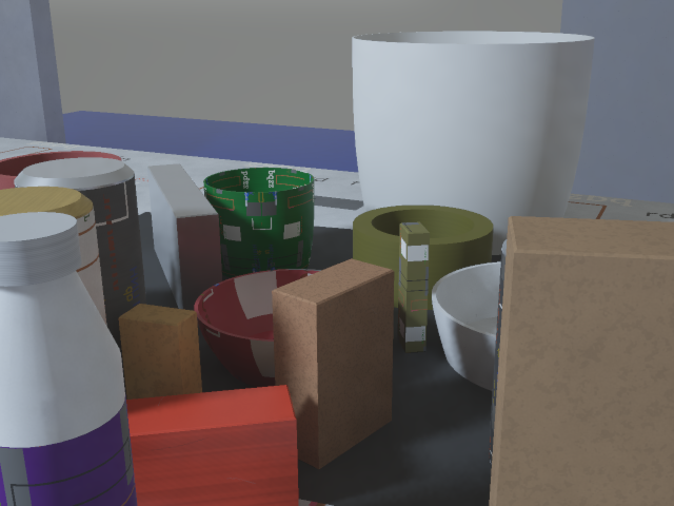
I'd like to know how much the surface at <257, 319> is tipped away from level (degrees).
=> 59 degrees
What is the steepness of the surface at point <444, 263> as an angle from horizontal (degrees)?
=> 90 degrees
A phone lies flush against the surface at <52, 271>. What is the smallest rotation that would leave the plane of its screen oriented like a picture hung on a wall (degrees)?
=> 0 degrees
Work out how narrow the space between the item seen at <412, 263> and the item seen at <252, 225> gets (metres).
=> 0.133 metres
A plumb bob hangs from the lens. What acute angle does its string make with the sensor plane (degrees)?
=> 19 degrees
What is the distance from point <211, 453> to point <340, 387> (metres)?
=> 0.071 metres
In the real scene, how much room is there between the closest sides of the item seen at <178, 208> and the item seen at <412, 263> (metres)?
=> 0.122 metres
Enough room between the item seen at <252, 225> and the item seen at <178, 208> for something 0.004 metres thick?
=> Yes
